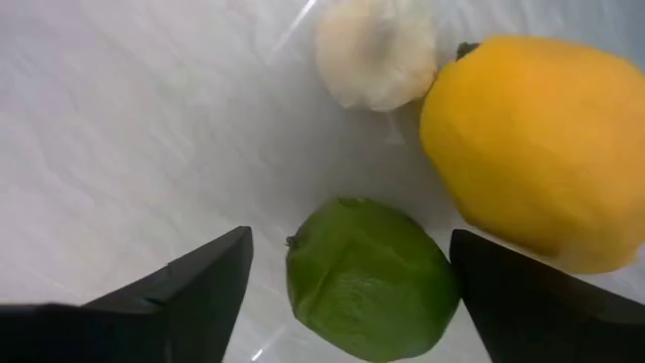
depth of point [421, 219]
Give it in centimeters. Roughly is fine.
That's 12 centimeters.
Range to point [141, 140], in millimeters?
Approximately 111 millimeters.
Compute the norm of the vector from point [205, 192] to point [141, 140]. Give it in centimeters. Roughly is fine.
The distance is about 3 centimeters.
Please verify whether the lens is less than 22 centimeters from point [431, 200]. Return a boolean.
True
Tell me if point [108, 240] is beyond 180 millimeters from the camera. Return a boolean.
False
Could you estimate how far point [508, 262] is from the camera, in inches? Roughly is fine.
Somewhere near 3 inches.
